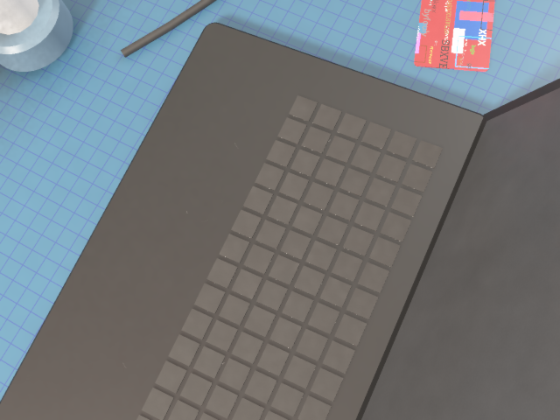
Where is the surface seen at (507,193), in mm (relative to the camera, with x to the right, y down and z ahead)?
(130, -9, 417)

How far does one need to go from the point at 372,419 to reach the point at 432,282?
91 mm

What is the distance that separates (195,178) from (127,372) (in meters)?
0.14

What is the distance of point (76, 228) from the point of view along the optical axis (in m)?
0.54

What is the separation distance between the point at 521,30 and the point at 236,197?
244 millimetres

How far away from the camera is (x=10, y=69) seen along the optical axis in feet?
1.93

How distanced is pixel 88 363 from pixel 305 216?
177 mm

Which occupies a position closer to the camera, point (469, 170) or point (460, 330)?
point (460, 330)

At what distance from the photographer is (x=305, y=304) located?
48.2 centimetres

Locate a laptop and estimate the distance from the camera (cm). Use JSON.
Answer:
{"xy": [313, 256], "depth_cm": 49.2}

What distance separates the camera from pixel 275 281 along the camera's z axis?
19.33 inches

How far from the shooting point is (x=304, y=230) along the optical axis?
498 millimetres

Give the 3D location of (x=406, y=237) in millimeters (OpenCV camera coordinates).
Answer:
(85, 18, 489)

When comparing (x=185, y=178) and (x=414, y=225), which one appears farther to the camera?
(x=185, y=178)

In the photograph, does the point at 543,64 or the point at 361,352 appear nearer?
the point at 361,352

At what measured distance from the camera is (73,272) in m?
0.51

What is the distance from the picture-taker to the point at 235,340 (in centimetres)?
48.2

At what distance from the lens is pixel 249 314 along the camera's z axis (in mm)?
486
